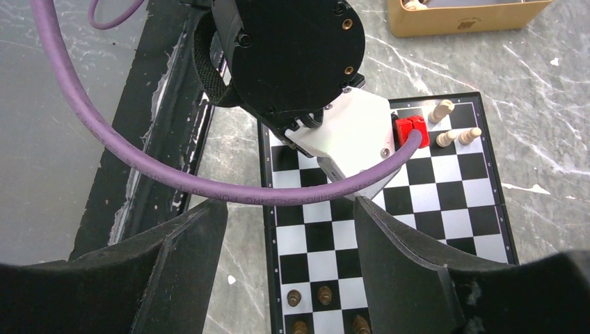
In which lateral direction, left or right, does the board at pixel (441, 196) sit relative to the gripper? Right
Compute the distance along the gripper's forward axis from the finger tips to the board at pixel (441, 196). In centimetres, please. ~11.7 cm
